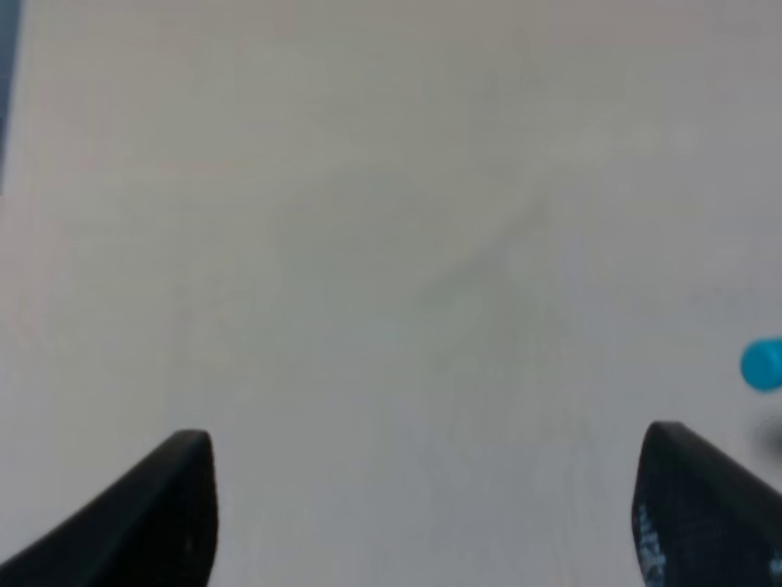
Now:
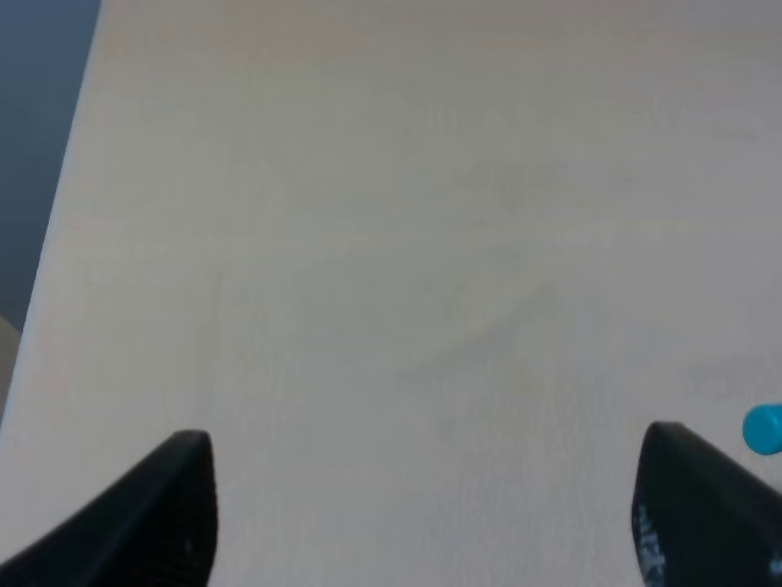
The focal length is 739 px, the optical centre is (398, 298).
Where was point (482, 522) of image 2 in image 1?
[474, 460]
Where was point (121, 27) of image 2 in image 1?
out of view
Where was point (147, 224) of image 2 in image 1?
[115, 156]
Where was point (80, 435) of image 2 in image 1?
[60, 383]
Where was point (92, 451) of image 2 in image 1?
[73, 400]
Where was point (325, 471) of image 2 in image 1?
[315, 413]
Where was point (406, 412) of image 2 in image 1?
[395, 350]
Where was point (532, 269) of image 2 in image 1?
[524, 196]
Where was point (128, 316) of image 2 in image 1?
[102, 256]
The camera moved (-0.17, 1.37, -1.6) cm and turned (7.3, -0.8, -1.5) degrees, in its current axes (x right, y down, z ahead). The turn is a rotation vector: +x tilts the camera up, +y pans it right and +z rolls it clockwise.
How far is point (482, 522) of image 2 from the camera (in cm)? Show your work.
In image 1: (474, 460)
Lens distortion: small
Without the rotation = (474, 460) rotated by (-7.3, 0.8, 1.5) degrees = (482, 565)
Shift in y = 565 - 522 = 43 px
Pixels from centre = 565 - 298 = 267 px
Depth = (focal length * move down - pixels from centre * move ahead) / shift = (739 * 1.37 - 267 * (-1.6)) / 43 = (1012.43 - (-427.2)) / 43 = 1439.63 / 43 = 33.5 cm
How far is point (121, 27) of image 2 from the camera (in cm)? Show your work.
In image 1: out of view, so can't triangulate
Depth ~ 49.5 cm
